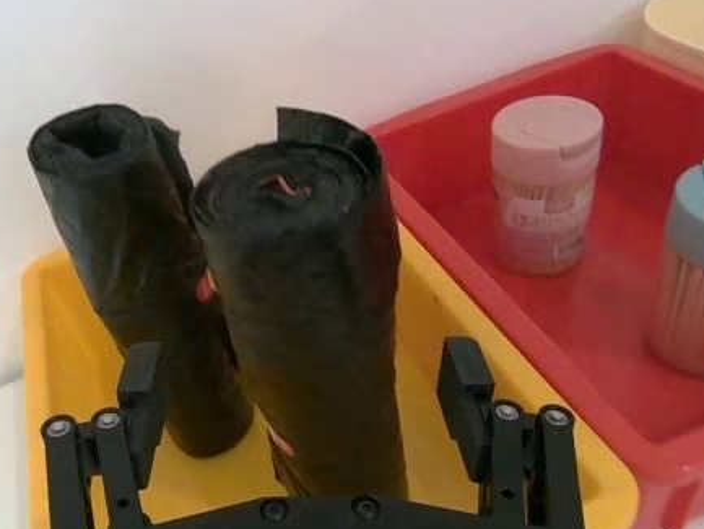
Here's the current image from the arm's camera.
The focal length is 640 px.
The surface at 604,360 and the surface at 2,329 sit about 12 inches from each other.
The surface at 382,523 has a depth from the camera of 4 inches.
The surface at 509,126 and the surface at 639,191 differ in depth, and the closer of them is the surface at 509,126.
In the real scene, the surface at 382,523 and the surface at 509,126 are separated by 10 inches, point to point.
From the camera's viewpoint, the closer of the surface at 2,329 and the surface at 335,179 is the surface at 335,179.
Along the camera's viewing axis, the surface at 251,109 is 13 inches out.
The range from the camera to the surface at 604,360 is 12 inches.
